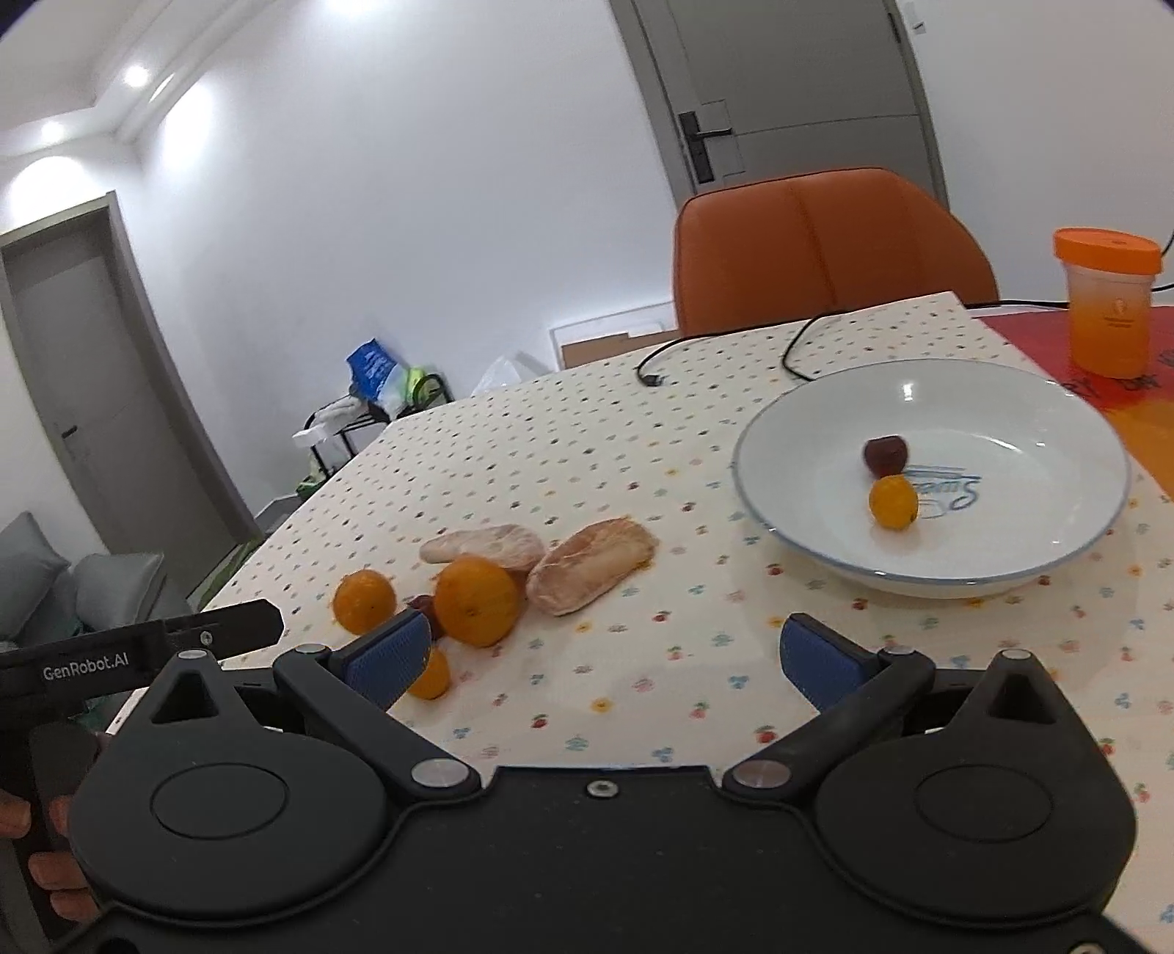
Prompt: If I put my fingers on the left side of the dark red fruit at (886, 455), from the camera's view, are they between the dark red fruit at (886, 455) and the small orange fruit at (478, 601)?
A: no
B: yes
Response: B

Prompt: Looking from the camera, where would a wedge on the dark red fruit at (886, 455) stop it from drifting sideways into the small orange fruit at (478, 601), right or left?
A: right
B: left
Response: B

